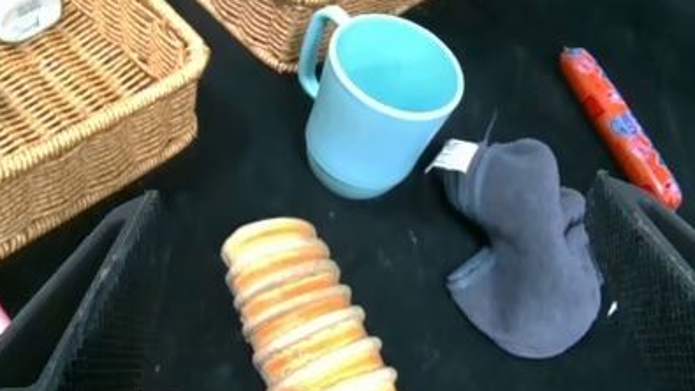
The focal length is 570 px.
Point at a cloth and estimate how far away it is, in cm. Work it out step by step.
Pixel: (523, 287)
Opposite edges: (510, 142), (531, 356)
Size in the image = sqrt((531 - 510)^2 + (356 - 142)^2) = 215 px
Actual size ≈ 13.8 cm
Distance from the camera = focal length * actual size / size in the image = 570 * 13.8 / 215 = 36.6 cm
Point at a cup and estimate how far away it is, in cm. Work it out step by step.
Pixel: (414, 92)
Opposite edges: (361, 198), (391, 17)
Size in the image = sqrt((391 - 361)^2 + (198 - 17)^2) = 183 px
Actual size ≈ 11.2 cm
Distance from the camera = focal length * actual size / size in the image = 570 * 11.2 / 183 = 34.9 cm
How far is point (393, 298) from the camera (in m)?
0.35
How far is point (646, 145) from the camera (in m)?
0.45
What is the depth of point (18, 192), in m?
0.28
